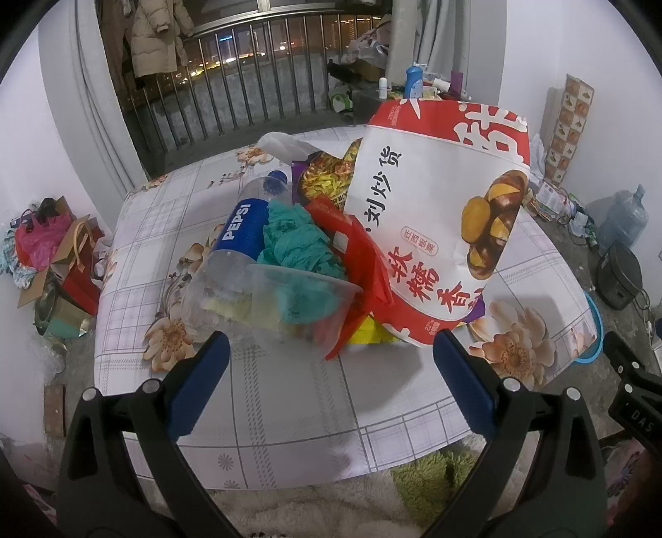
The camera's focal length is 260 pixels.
The camera is separated from the spot at pixel (142,202) by 43.6 centimeters.
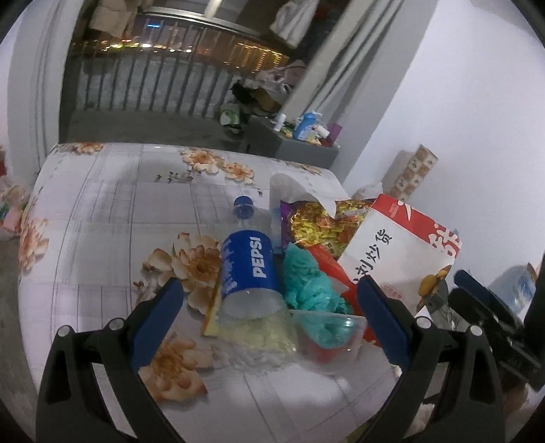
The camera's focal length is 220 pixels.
The camera is separated from the spot at pixel (302,90) by 126.2 centimeters.
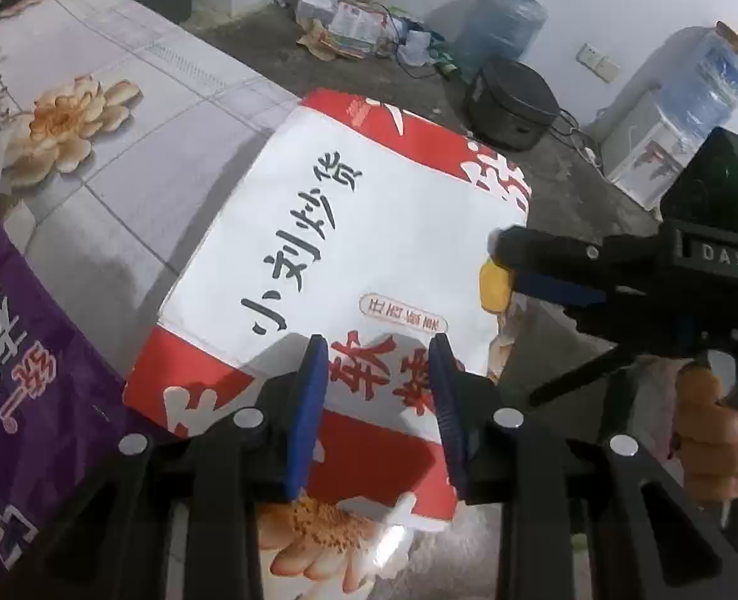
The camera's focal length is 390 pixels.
The camera is separated from the spot at pixel (680,60) by 88.4 centimeters.
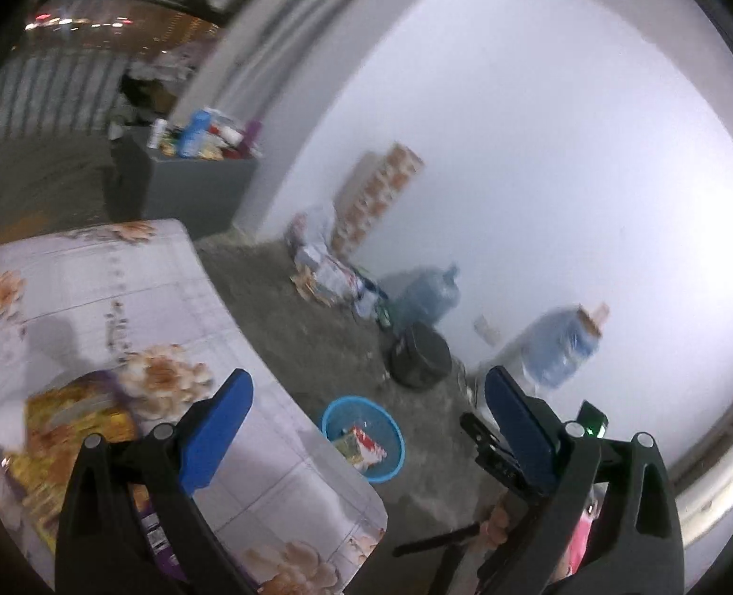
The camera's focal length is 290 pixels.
The camera is separated from the spot at pixel (339,159) by 142.4 centimeters.
